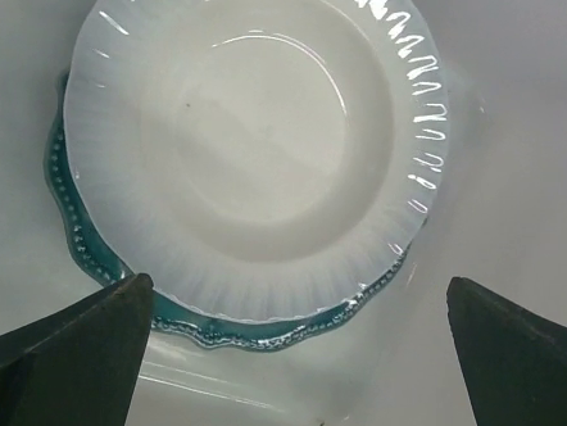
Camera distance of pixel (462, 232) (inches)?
The depth is 12.4 in.
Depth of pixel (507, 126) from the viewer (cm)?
Pixel (507, 126) sits about 30.6 cm away.
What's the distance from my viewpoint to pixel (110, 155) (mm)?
I'd say 212 mm.
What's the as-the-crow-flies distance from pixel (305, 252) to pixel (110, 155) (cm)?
Roughly 10.4 cm in a straight line.
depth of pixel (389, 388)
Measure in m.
0.329 m, roughly.
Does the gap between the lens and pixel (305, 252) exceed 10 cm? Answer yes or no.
yes
